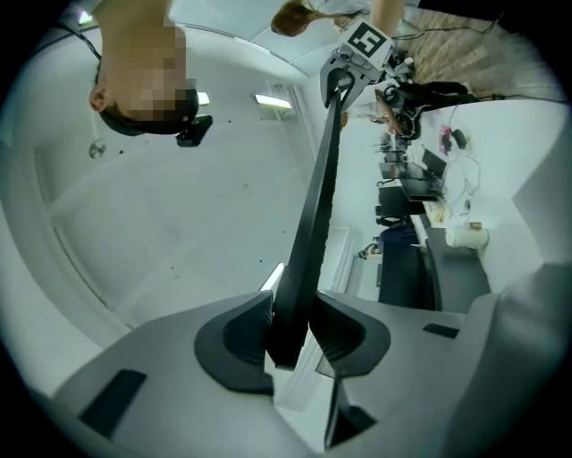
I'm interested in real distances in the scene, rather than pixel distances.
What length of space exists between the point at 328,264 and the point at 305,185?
2753 millimetres

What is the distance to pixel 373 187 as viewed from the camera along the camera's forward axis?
3.639 metres

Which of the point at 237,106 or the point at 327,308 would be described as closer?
the point at 327,308

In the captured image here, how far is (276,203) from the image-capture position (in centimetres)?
352.4

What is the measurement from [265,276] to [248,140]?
10.578 ft

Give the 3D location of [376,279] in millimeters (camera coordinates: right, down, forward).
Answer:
(2518, 1534, 3306)

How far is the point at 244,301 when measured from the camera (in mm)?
84

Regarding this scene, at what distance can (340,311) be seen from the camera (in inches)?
2.80

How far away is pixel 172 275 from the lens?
156.8cm

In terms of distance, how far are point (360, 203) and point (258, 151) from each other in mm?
3500

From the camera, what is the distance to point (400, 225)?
4.786 ft

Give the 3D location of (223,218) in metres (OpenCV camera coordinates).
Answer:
(-1.174, -0.130, 2.327)

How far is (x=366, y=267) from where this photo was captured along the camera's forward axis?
3.738 meters

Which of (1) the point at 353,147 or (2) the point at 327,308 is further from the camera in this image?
(1) the point at 353,147

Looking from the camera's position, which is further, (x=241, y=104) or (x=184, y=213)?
(x=241, y=104)

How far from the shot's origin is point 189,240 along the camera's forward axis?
5.988 feet

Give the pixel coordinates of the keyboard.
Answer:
(312, 206)

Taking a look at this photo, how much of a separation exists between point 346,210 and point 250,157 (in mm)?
3585
